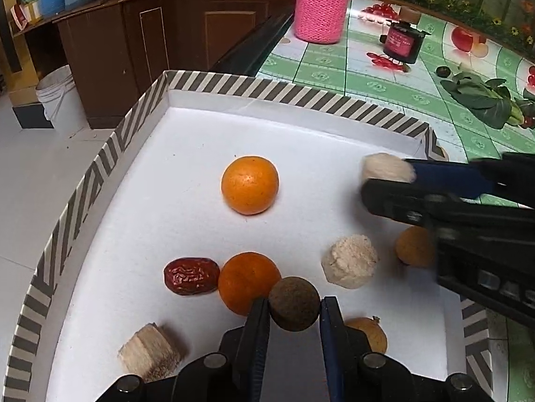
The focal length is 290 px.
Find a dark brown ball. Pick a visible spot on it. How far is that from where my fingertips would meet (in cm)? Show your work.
Where the fingertips would meet: pixel (292, 306), depth ≈ 13.1 cm
Dark brown ball: pixel (294, 303), depth ≈ 11.7 cm
Forward = object depth - fingertip depth = 11.7 - 13.1 = -1.4 cm
Right of the fingertips ≈ 0.1 cm
Down from the fingertips ≈ -0.5 cm
Distance = √(forward² + right² + down²) = √((-1.4)² + 0.1² + (-0.5)²) = 1.5 cm
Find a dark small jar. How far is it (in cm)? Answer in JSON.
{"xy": [401, 41], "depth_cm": 35.1}
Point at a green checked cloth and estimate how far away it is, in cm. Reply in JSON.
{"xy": [383, 88], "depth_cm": 31.0}
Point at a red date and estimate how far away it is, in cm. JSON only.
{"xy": [190, 276], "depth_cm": 13.2}
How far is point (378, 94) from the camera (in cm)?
29.8
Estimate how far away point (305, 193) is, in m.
0.191
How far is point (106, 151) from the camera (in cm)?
14.0
